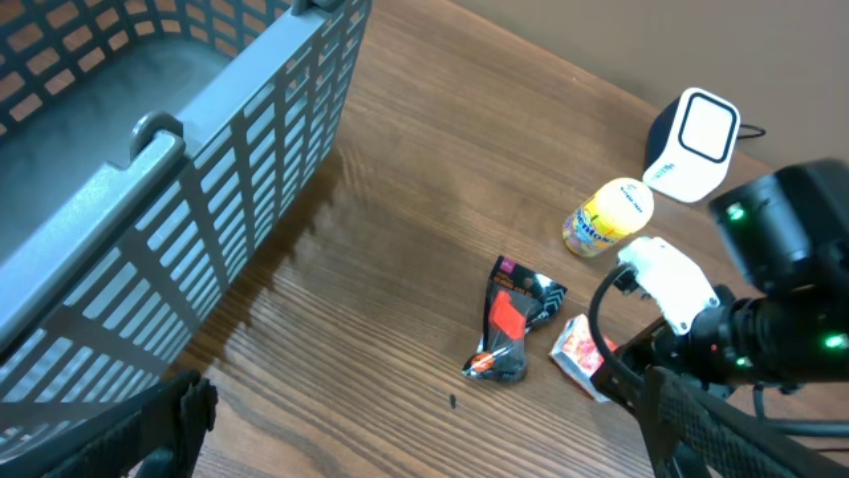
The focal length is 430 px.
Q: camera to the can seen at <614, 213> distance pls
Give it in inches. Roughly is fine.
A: 17 inches
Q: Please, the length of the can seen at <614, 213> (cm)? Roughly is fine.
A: 11 centimeters
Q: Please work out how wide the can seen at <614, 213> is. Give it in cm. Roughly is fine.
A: 5 centimeters
